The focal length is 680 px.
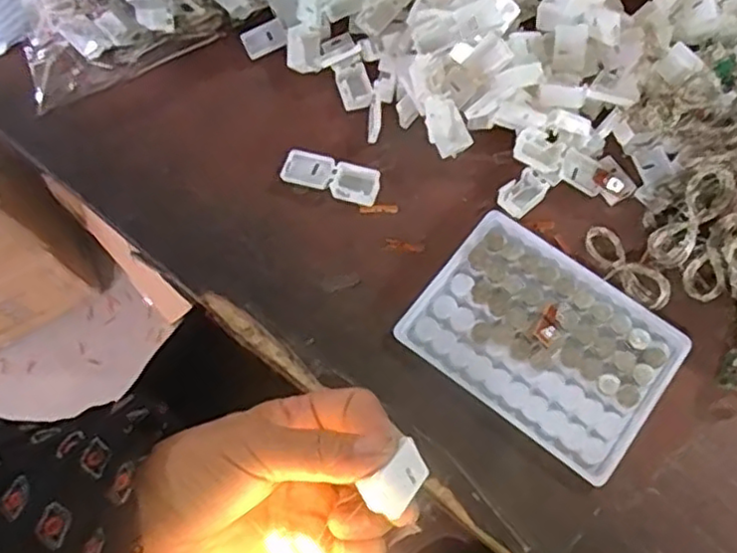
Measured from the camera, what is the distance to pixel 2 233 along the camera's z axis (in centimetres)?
92.8

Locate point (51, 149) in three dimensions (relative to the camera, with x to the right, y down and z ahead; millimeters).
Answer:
(-188, -76, 420)

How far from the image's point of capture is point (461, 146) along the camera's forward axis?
0.393 meters

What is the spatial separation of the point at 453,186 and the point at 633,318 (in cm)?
12.6

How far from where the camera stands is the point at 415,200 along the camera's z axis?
0.395 metres

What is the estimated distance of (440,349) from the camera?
35.8cm

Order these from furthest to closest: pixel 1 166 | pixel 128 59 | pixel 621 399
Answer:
pixel 1 166 → pixel 128 59 → pixel 621 399

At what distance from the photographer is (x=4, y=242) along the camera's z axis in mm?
942

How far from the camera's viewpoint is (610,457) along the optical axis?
32.9cm

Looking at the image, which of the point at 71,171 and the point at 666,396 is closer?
the point at 666,396

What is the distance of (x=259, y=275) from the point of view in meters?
0.381

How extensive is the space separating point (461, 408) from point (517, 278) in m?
0.078

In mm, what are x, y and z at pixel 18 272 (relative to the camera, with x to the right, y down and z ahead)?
(-490, -6, 995)

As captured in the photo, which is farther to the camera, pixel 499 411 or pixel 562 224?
pixel 562 224

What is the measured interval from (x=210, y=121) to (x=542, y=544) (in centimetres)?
30.1

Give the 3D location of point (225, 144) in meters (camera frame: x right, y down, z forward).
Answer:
(-0.085, -0.078, 0.410)

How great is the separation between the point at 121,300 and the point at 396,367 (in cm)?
90.8

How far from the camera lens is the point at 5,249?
0.953m

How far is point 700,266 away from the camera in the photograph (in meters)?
0.345

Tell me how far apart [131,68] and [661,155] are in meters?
0.330

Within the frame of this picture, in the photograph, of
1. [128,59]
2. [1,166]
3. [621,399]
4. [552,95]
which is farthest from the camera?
[1,166]

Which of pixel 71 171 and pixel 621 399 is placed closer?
pixel 621 399

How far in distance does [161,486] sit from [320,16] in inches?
11.55
